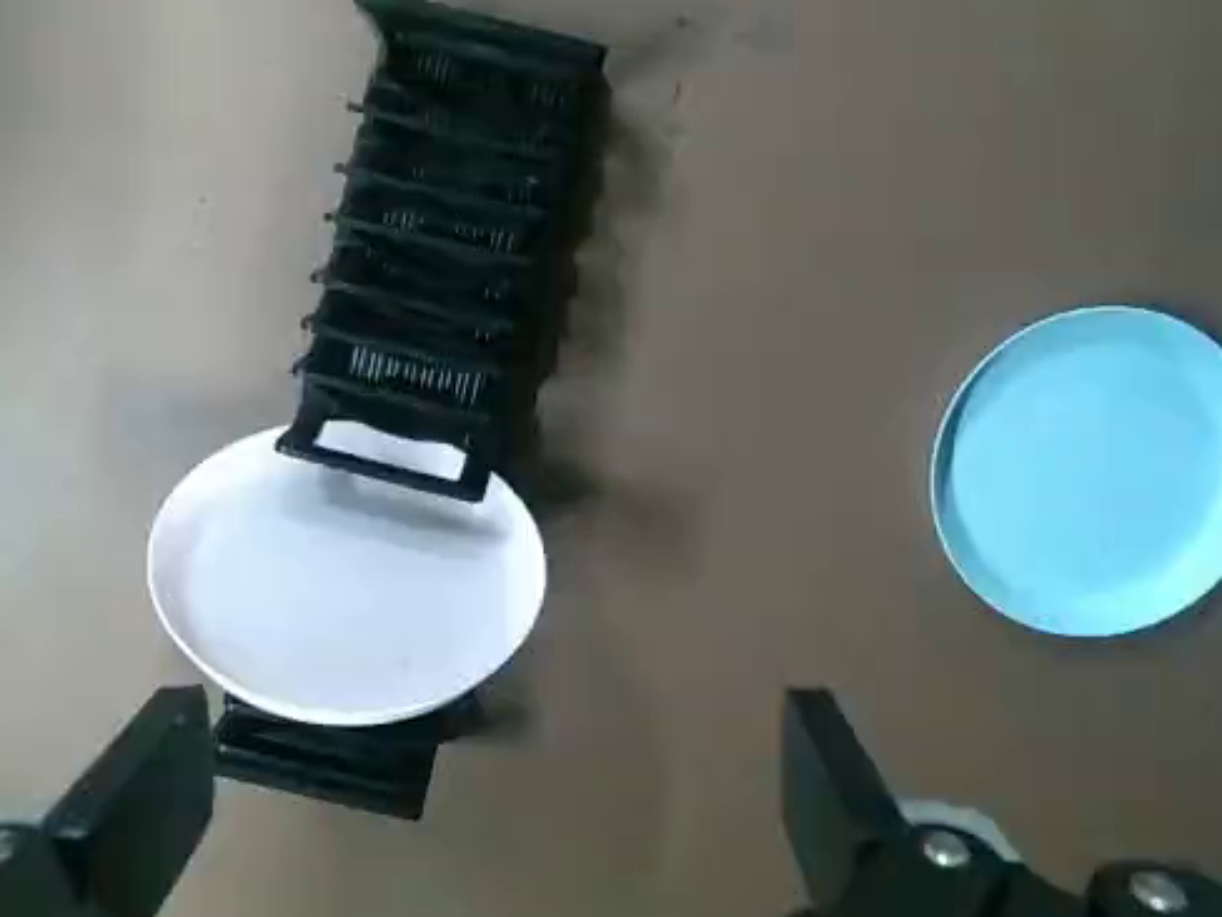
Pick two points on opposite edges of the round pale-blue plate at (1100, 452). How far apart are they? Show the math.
Real size: about 18.6 cm
Edges: (1101, 306), (1101, 635)
Size in pixels = 635 - 306 = 329 px
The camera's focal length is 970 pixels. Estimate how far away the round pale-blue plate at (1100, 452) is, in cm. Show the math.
Distance from the camera = focal length * real size / size in pixels = 970 * 18.6 / 329 = 54.8 cm
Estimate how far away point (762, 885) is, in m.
0.580
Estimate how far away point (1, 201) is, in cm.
53.1
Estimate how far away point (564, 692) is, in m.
0.566
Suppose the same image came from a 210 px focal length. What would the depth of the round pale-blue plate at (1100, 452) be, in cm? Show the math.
Distance from the camera = focal length * real size / size in pixels = 210 * 18.6 / 329 = 11.9 cm
